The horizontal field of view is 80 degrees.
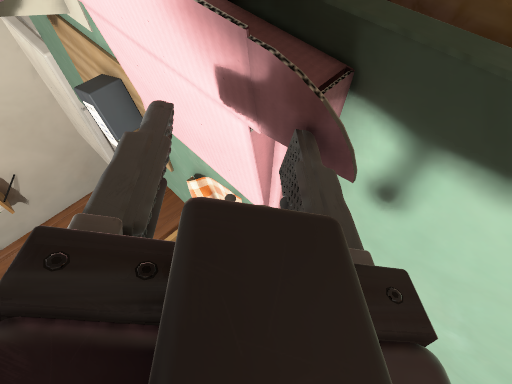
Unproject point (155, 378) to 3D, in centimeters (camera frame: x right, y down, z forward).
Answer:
(-1.1, 2.1, 3.5)

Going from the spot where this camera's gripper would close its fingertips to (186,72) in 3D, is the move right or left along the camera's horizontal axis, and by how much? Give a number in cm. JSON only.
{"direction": "left", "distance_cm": 3.5}

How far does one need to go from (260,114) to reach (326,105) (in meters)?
0.050

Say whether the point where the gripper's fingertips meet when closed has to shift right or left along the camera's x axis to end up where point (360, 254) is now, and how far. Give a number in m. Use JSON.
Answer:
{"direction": "right", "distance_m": 0.046}

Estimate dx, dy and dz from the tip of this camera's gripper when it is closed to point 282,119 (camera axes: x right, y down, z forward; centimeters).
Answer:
(2.7, -1.2, 0.7)

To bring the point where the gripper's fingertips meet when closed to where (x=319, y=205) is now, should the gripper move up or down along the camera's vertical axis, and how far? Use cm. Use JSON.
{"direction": "down", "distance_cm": 3.1}

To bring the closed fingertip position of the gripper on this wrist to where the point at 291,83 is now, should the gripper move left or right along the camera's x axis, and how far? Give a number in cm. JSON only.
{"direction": "right", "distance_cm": 2.8}

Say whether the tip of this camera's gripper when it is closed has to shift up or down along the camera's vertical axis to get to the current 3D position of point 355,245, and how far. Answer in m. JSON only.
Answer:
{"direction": "down", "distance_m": 0.044}

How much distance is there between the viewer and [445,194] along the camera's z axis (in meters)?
0.244

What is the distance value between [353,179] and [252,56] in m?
0.080

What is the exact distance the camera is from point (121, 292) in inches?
2.42

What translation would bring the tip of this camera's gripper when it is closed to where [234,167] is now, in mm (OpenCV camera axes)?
(-8, 3, 137)

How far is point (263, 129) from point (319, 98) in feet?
0.192

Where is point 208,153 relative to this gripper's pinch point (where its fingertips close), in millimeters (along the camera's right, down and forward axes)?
(-39, -15, 174)

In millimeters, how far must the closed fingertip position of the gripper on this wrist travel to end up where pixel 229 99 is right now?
46

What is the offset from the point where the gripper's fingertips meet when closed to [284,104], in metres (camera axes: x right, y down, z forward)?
(0.027, -0.017, -0.004)

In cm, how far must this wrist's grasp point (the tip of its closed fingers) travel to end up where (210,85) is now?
6.1

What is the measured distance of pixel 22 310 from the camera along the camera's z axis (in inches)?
2.16

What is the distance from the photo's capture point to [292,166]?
0.145m

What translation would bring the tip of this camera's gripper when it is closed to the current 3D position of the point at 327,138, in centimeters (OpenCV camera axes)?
(4.7, 0.0, -0.6)
